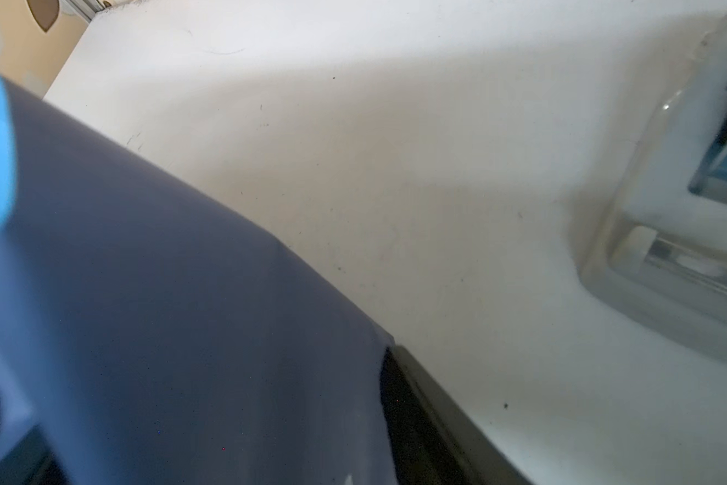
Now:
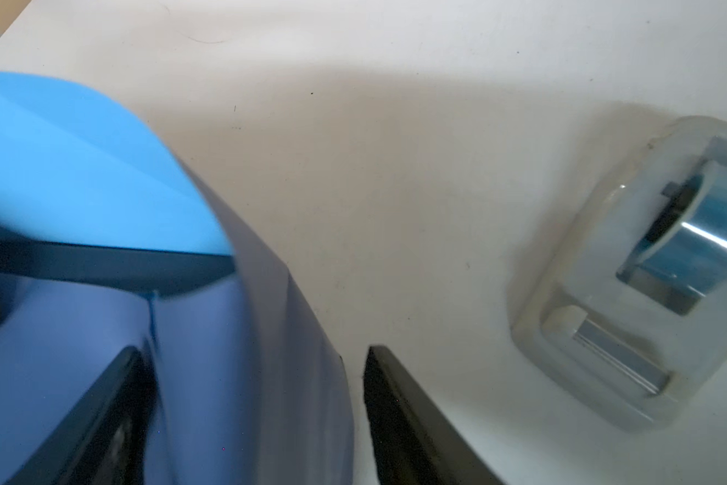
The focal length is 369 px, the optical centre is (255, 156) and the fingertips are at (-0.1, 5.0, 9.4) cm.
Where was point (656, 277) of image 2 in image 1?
out of view
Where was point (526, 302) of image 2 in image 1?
[592, 242]
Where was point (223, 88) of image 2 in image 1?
[248, 91]
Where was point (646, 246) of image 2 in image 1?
[718, 151]
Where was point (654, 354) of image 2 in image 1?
out of view
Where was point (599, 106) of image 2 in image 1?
[647, 25]
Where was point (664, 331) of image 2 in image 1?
out of view
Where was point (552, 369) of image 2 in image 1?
[632, 308]
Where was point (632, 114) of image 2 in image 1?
[688, 25]
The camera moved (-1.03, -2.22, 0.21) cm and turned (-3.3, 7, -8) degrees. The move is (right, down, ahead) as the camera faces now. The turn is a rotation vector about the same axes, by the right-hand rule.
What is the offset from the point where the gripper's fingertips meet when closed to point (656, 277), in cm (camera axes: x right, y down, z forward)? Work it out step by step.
Same point in image 1: out of view, so can't triangulate
Estimated depth ≈ 14.1 cm
Right of the camera ≈ 15.4 cm
Down from the camera ≈ 4.4 cm
Offset = (right, down, depth) − fingertips = (15.4, 4.4, 14.1) − (-0.1, 5.0, 9.4) = (15.5, -0.6, 4.7) cm
Between the fingers? no
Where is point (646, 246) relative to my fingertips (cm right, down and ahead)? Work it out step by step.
Same point in image 1: (718, 151)
Lens distortion: small, but non-square pixels can throw off triangulation
Estimated depth ≈ 14.8 cm
Right of the camera ≈ 15.7 cm
Down from the camera ≈ 3.4 cm
Offset = (right, down, depth) − fingertips = (15.7, 3.4, 14.8) − (-0.1, 5.0, 9.4) = (15.8, -1.6, 5.4) cm
Between the fingers? no
